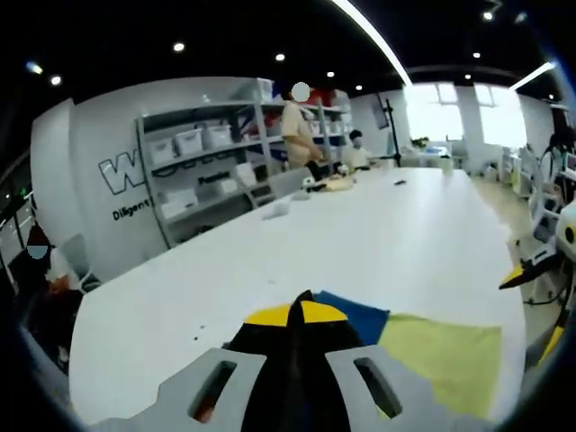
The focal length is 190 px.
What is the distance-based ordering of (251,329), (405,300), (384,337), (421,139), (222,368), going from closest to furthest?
(222,368), (251,329), (384,337), (405,300), (421,139)

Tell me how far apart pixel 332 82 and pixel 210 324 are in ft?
19.386

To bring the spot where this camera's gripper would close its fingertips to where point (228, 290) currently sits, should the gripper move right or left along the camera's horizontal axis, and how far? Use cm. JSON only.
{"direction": "left", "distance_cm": 15.7}

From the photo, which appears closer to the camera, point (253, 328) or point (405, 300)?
point (253, 328)

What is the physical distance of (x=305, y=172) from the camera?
1.465 m

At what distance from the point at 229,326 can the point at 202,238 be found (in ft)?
1.939

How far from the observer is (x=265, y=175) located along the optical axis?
9.476 ft

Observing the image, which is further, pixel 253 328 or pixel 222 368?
pixel 253 328

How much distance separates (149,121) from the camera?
1420 millimetres

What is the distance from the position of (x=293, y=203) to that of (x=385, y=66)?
5331 millimetres

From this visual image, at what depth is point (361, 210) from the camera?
76.7 centimetres

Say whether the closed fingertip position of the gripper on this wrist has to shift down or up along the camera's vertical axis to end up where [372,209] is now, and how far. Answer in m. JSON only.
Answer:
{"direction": "up", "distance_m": 0.076}

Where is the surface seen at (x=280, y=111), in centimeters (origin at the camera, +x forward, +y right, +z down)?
(296.3, -20.2, -180.3)

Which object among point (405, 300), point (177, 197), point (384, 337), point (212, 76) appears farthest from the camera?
point (212, 76)

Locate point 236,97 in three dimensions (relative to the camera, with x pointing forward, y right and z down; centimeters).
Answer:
(264.7, -92.6, -195.3)

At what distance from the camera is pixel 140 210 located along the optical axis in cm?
180.6

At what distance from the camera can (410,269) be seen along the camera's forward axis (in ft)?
1.196

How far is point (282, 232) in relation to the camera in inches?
28.13

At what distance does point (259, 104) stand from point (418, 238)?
2.435 metres

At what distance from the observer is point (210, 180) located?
251.5 centimetres

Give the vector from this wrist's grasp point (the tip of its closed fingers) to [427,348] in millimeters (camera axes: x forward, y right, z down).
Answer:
(56, 207, 151)

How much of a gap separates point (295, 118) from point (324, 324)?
1.868 metres

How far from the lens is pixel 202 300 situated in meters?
0.405

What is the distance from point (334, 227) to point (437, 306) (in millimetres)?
461

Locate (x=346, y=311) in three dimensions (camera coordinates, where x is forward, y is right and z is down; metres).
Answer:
(0.304, 0.099, 0.174)

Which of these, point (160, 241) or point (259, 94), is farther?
point (259, 94)

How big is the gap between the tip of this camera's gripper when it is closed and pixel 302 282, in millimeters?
318
